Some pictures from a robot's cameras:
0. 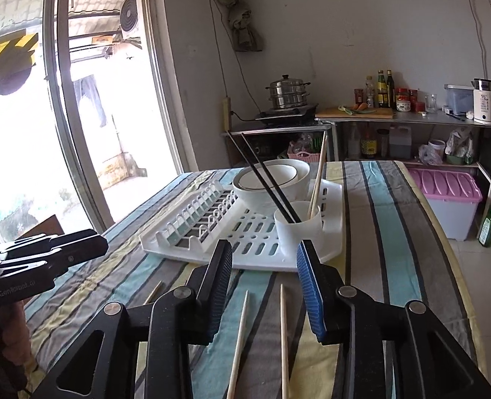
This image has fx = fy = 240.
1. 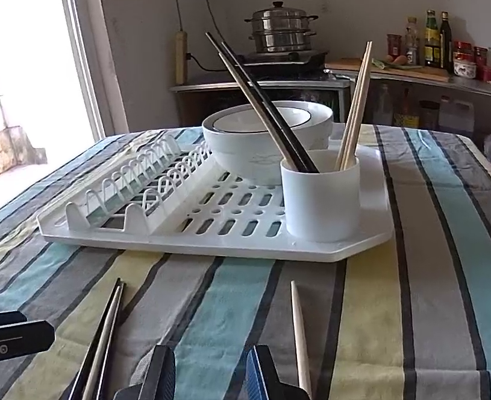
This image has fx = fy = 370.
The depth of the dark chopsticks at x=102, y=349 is 22.6 cm.
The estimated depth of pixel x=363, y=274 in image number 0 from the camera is 28.4 cm.
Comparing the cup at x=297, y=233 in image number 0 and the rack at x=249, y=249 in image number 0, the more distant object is the rack.
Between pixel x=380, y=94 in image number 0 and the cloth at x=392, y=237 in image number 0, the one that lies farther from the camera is pixel x=380, y=94 in image number 0.
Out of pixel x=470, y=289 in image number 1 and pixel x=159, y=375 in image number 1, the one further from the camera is pixel x=470, y=289 in image number 1.
